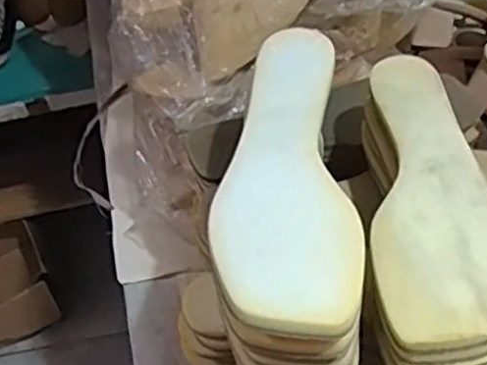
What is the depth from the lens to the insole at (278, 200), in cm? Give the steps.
Edge pixels: (287, 28), (287, 336)
True span across the view ≈ 18.0 cm
Span in pixels = 336 - 28 = 308 px
Focal length ≈ 720 px
Depth = focal length * true span / span in pixels = 720 * 18.0 / 308 = 42.1 cm
